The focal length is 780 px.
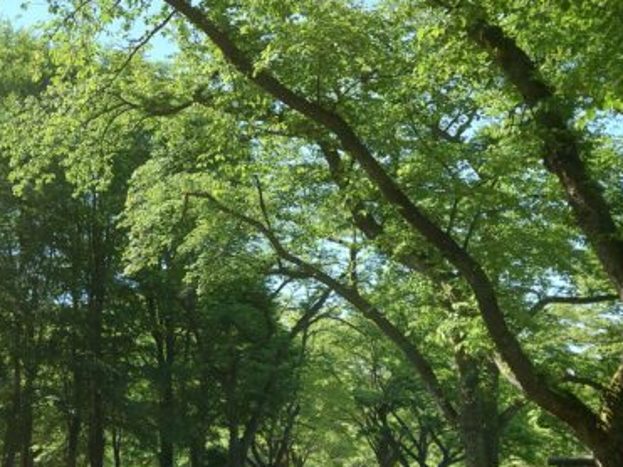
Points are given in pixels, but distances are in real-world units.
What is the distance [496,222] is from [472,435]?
5.21 m

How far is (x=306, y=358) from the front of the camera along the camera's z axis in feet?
112

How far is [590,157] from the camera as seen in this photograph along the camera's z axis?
34.0 ft

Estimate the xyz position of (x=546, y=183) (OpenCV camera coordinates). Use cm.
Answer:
(403, -84, 1397)

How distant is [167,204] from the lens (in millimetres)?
16426

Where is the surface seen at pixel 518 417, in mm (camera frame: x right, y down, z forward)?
(7994, 7196, 31097)

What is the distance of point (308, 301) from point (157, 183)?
14398 mm

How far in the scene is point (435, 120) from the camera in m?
15.1

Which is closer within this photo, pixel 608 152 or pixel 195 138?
pixel 608 152

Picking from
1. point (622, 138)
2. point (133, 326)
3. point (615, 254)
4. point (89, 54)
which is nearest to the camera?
point (615, 254)

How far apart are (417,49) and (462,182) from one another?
328cm

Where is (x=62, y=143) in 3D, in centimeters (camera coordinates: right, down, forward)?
(-389, -140, 1202)

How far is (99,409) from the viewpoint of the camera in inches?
1044

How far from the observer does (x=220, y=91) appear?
12.2m

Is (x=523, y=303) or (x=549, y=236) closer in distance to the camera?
(x=549, y=236)

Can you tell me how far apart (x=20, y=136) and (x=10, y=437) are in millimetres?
17380

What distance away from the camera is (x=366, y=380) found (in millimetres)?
40255

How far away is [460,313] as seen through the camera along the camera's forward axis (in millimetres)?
12098

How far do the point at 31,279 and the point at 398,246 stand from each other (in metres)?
17.7

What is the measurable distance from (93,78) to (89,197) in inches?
677

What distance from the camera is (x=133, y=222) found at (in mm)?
17705

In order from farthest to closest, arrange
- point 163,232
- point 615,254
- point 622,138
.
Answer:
1. point 163,232
2. point 622,138
3. point 615,254

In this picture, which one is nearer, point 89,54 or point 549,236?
point 89,54
